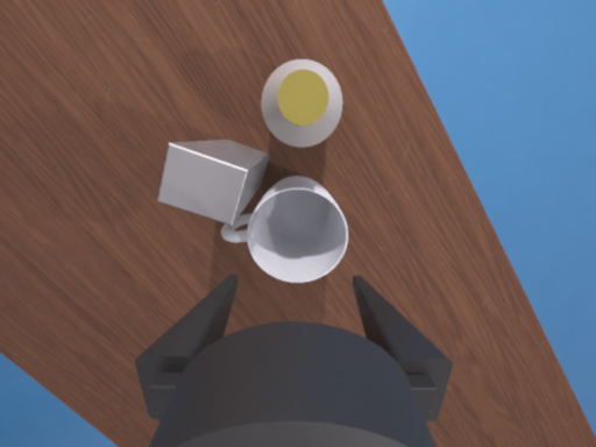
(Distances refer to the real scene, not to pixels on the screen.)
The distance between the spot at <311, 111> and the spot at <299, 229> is 17 centimetres.
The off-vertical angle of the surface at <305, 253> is 3 deg.
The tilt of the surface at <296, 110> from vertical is 90 deg.
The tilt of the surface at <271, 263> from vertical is 1 deg.
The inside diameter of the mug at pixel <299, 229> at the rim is 8 centimetres.
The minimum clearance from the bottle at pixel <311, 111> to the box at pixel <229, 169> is 2 centimetres.
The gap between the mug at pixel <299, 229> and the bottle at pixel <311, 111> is 3 centimetres.
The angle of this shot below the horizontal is 72 deg.
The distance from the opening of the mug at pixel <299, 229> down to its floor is 9 centimetres.
